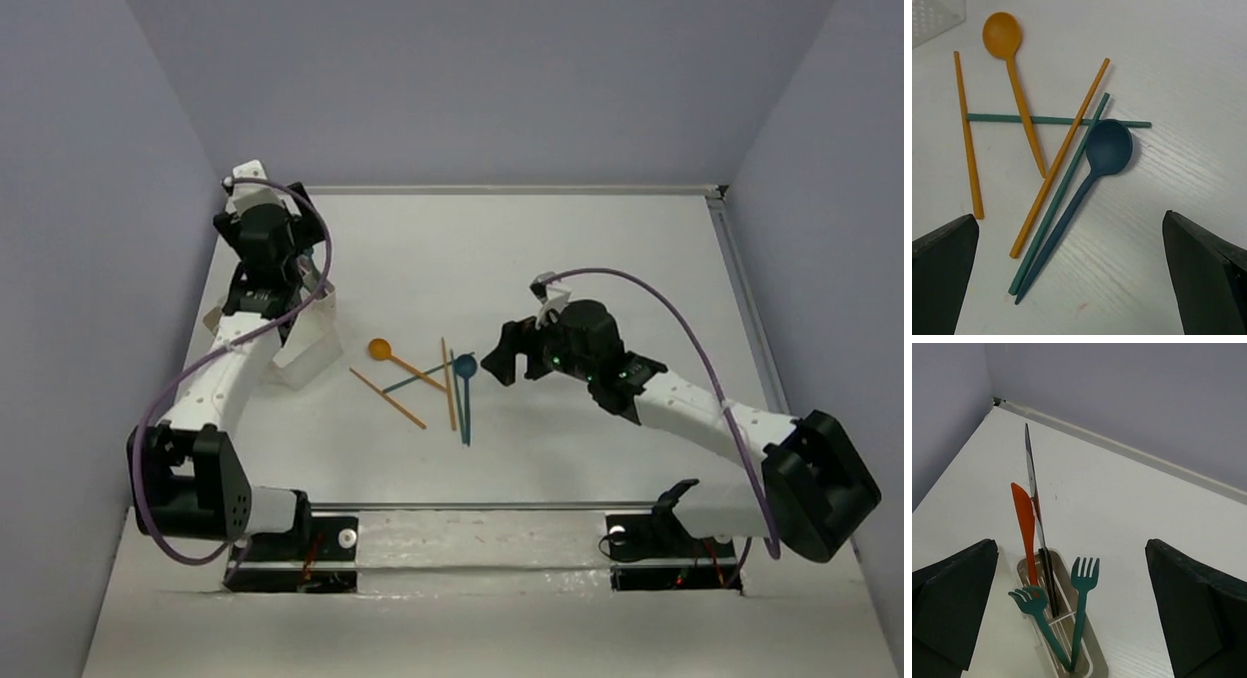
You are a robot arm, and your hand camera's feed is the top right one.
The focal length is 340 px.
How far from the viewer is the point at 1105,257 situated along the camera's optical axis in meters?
0.26

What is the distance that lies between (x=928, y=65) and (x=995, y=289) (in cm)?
26.0

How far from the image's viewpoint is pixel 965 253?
0.13 meters

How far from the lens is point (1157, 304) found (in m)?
0.24

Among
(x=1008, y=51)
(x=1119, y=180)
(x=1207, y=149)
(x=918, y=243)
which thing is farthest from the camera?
(x=1008, y=51)

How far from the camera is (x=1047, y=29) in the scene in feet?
1.06

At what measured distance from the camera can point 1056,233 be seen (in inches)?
10.90

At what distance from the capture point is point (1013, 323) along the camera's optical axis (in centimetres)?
28.4

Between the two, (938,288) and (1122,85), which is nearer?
(938,288)

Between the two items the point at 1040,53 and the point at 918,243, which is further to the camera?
the point at 1040,53

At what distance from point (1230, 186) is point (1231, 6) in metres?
0.14

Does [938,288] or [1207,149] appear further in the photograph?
[1207,149]

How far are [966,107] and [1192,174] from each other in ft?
0.76

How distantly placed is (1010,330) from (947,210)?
13.1 cm

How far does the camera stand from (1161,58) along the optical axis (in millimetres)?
272

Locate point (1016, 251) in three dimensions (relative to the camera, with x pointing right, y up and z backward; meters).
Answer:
(-0.054, -0.072, -0.290)

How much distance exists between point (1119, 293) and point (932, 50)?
1.079 ft

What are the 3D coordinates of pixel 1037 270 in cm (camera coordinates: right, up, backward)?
(-3.5, -8.6, -28.1)

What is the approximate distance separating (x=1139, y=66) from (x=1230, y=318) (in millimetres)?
229

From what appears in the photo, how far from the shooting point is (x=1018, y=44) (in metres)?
0.33

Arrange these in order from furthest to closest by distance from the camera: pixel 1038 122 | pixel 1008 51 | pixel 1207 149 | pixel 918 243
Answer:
pixel 1008 51, pixel 1038 122, pixel 1207 149, pixel 918 243

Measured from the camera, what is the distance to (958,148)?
345mm

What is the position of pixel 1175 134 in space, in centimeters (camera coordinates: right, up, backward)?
(7.2, 2.5, -25.6)
